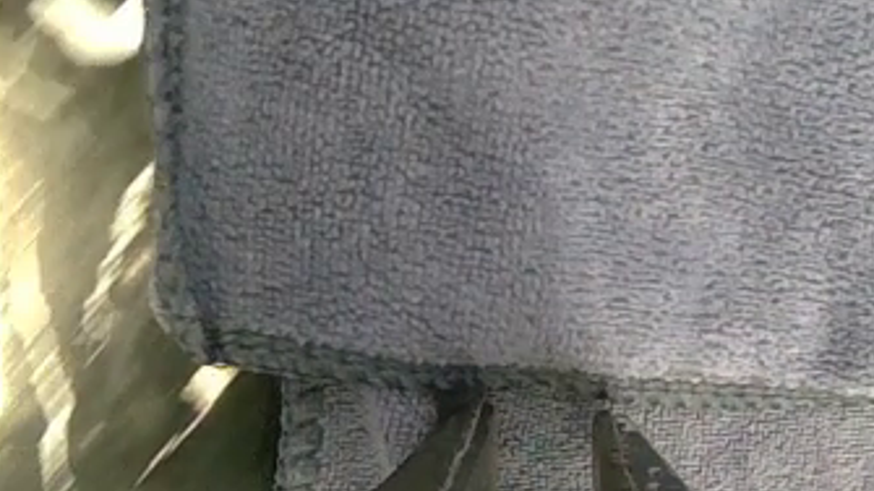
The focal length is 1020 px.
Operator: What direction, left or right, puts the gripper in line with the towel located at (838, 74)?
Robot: Right.
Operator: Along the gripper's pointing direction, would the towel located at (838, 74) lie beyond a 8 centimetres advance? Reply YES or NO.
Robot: NO.
